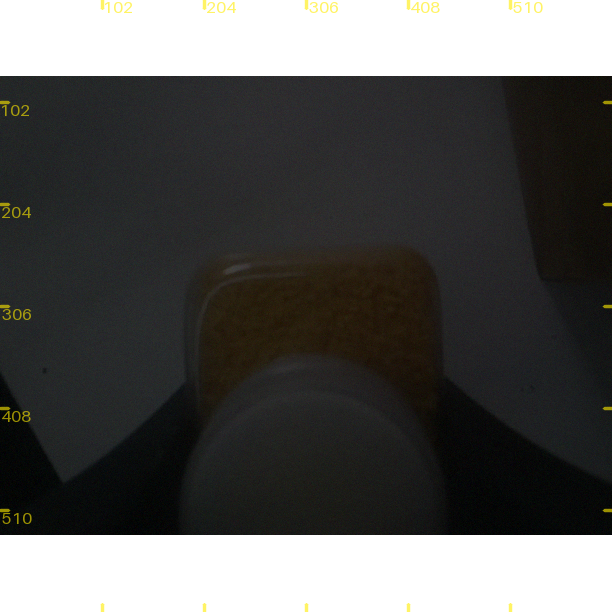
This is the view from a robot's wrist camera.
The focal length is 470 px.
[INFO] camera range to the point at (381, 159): 0.231 m
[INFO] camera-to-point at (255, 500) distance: 0.067 m
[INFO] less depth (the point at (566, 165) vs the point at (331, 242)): The point at (566, 165)
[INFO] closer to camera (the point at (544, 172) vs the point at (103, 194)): The point at (544, 172)
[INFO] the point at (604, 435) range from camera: 0.218 m
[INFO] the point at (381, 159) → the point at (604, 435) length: 0.165 m
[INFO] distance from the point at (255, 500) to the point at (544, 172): 0.199 m
